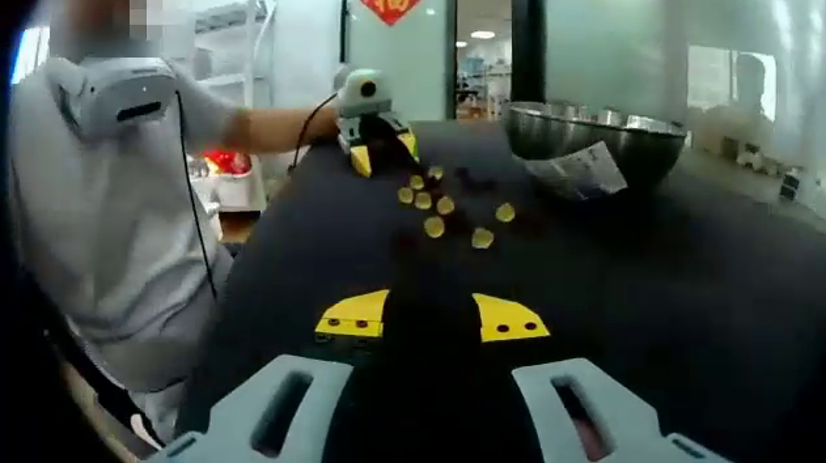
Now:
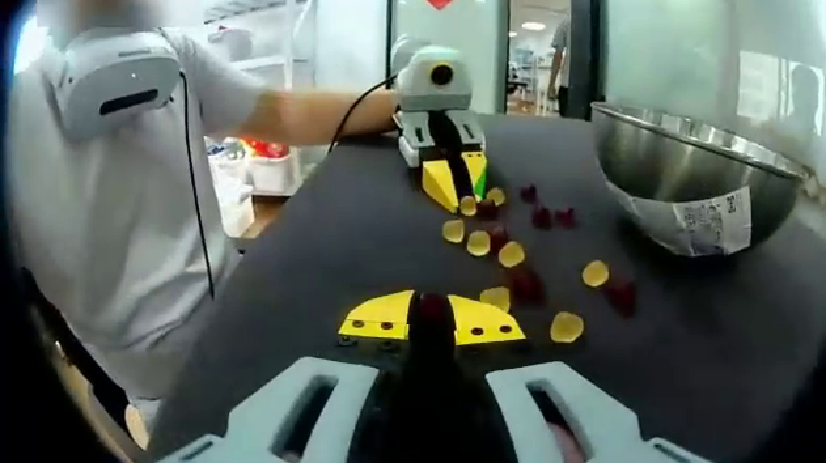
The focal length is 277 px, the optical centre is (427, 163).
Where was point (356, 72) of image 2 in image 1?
[312, 87]
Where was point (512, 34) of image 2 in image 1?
[461, 44]
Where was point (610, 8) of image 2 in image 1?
[549, 18]
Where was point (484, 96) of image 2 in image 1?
[434, 105]
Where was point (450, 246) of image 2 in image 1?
[406, 206]
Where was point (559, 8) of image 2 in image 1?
[507, 17]
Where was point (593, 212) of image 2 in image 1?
[515, 183]
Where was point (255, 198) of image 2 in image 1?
[222, 214]
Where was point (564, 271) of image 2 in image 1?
[487, 215]
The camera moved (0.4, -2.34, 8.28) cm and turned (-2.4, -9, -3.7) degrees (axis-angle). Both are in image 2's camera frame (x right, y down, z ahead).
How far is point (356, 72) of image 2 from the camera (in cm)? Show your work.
In image 1: (312, 87)
Lens distortion: too large to triangulate
Depth ≈ 186.3 cm
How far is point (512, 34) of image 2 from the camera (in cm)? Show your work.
In image 1: (461, 44)
Lens distortion: too large to triangulate
Depth ≈ 165.2 cm
